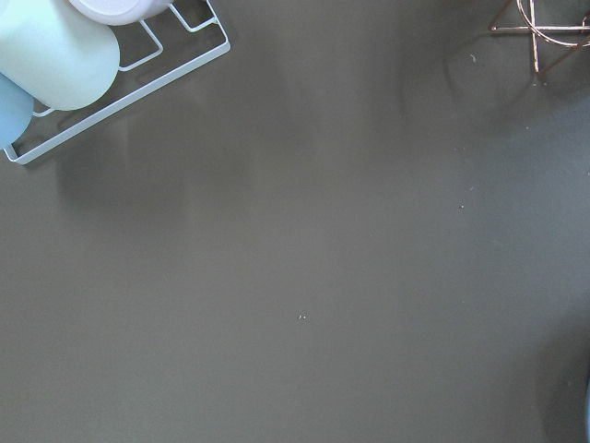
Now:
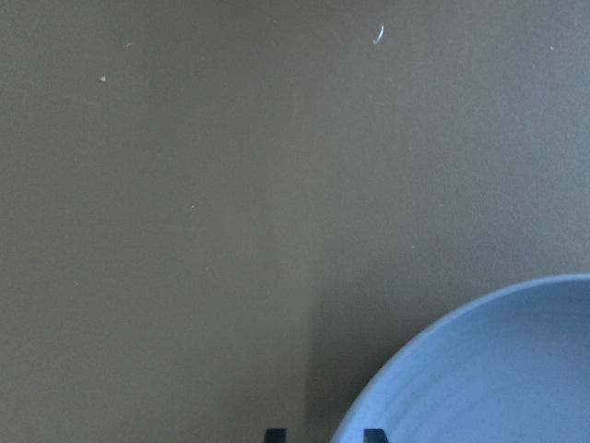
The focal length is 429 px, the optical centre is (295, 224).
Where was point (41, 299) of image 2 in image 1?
[449, 308]
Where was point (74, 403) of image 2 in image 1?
[469, 353]
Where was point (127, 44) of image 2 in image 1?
[471, 187]
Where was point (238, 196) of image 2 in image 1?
[531, 255]
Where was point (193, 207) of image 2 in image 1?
[510, 262]
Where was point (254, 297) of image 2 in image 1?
[544, 302]
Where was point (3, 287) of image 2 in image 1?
[432, 304]
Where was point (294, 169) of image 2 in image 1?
[556, 240]
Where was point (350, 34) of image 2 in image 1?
[577, 169]
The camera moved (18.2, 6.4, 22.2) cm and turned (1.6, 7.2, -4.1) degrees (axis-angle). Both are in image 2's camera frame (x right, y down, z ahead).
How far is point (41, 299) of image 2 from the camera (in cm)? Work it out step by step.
Match in image 1: (449, 308)
Lens distortion: small
Corrected for the turn = (449, 308) rotated by (-1.6, -7.2, 4.1) degrees = (385, 326)
Shift in x = 385 - 41 = 344 px
Pixels from centre = 385 - 295 = 90 px
Depth = (focal length × move right - pixels from centre × move ahead) / shift = (429 × 18.2 - 90 × 22.2) / 344 = (7807.8 - 1998) / 344 = 5809.8 / 344 = 16.9 cm
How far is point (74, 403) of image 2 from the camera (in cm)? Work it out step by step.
Match in image 1: (469, 353)
Lens distortion: small
Corrected for the turn = (469, 353) rotated by (-1.6, -7.2, 4.1) degrees = (401, 371)
Shift in x = 401 - 74 = 327 px
Pixels from centre = 401 - 295 = 106 px
Depth = (focal length × move right - pixels from centre × move ahead) / shift = (429 × 18.2 - 106 × 22.2) / 327 = (7807.8 - 2353.2) / 327 = 5454.6 / 327 = 16.7 cm
